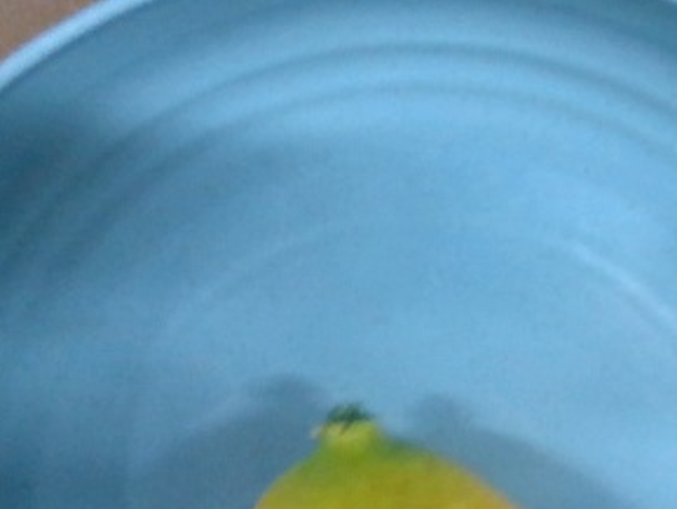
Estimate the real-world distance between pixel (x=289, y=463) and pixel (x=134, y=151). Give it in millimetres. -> Best guess: 57 mm.
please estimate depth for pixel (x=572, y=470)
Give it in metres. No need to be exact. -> Depth: 0.15 m.
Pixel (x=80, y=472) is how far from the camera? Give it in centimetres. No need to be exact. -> Somewhere near 16 cm.
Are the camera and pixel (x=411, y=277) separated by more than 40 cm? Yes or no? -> No.
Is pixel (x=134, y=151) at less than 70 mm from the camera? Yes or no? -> No.
